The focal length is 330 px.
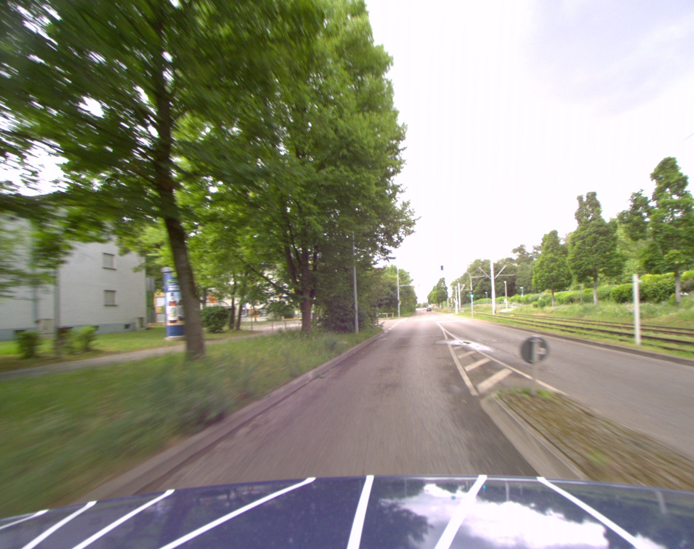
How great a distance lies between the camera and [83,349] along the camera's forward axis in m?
14.1

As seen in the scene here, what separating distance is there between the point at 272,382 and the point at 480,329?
1890cm

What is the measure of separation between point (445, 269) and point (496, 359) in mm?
30714

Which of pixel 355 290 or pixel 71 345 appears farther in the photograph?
pixel 355 290

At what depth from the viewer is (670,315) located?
1932 centimetres

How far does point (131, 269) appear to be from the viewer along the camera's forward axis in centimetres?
2716

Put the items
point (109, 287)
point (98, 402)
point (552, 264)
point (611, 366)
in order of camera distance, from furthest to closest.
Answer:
point (552, 264)
point (109, 287)
point (611, 366)
point (98, 402)

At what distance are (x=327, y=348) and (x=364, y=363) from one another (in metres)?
1.36

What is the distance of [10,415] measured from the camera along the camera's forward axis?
4810 mm

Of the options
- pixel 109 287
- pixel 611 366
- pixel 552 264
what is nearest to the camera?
pixel 611 366

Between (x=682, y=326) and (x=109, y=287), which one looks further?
(x=109, y=287)

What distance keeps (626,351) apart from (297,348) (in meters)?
10.7

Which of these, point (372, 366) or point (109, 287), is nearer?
point (372, 366)

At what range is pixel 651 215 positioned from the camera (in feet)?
65.8

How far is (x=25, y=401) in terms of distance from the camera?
5739mm

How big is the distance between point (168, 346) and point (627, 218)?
28.6m

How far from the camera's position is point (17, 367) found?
1132 centimetres

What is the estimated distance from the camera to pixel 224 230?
51.2 feet

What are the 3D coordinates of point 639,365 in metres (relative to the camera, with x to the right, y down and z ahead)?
(7.68, 2.35, 7.94)

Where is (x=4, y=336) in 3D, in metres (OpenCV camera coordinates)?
(-17.79, 3.35, 18.59)

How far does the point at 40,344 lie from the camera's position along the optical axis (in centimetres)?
1273

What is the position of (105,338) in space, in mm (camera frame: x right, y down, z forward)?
(-14268, 3935, 20692)

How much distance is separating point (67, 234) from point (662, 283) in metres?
37.2
